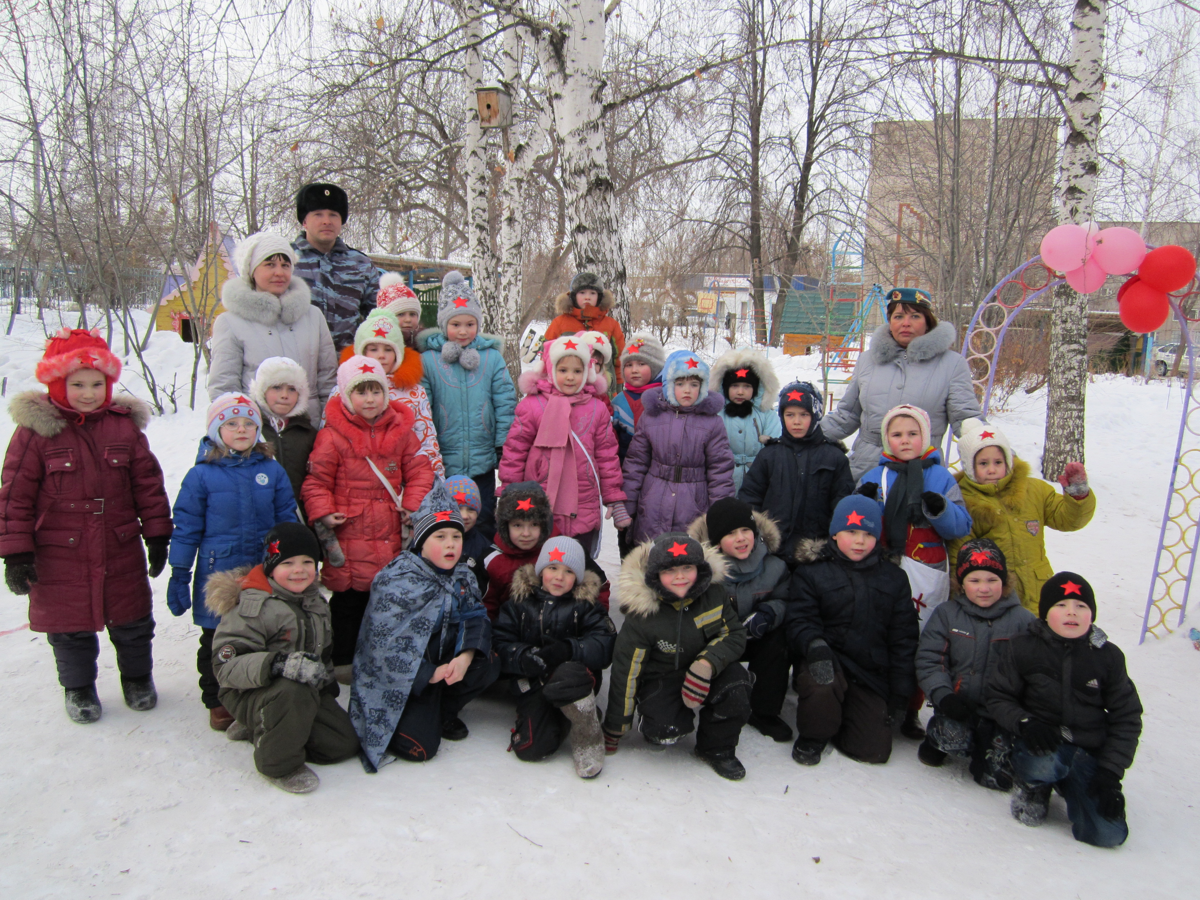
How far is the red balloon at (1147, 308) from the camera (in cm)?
408.6
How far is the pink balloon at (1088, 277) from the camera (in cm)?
419.5
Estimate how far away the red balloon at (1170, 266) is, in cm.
387.3
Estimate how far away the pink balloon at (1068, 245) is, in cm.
417.2
